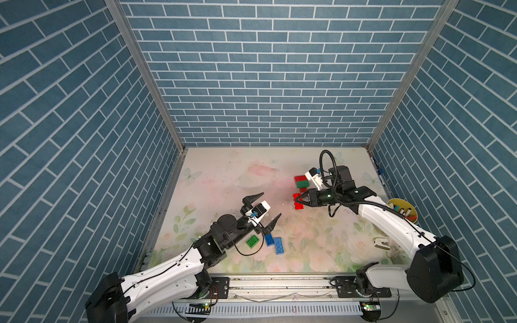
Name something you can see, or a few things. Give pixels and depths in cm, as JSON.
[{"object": "green square lego brick", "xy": [252, 242], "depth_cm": 85.2}, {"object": "white small clip device", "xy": [379, 242], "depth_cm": 84.4}]
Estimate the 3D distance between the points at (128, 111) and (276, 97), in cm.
65.2
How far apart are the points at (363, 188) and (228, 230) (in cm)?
42.7
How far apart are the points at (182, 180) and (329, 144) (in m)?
0.90
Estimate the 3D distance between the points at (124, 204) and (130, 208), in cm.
4.4
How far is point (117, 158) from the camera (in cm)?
73.4
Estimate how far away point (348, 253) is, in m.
0.84
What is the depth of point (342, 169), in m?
0.65
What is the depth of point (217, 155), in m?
1.21
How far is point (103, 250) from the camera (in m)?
0.68
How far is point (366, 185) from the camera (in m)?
1.07
